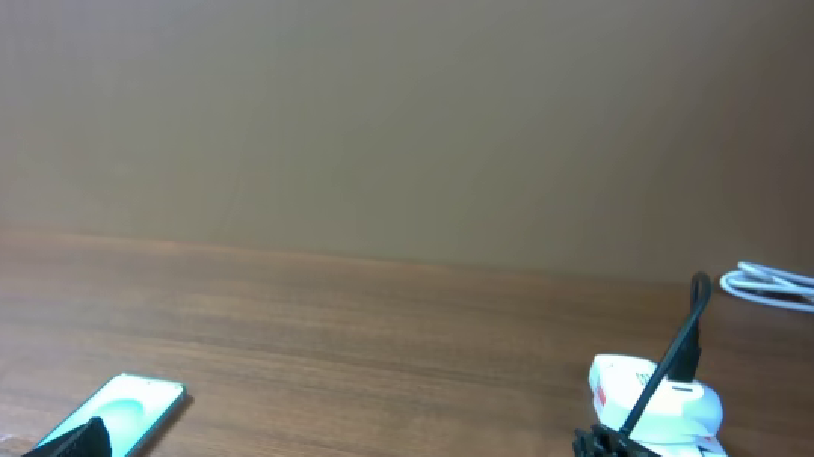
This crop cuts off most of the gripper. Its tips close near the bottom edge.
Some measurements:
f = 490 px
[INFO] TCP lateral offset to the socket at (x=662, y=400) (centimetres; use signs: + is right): 19.8
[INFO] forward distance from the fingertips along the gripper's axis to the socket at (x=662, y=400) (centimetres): 17.5
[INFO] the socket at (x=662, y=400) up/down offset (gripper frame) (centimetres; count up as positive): -13.1
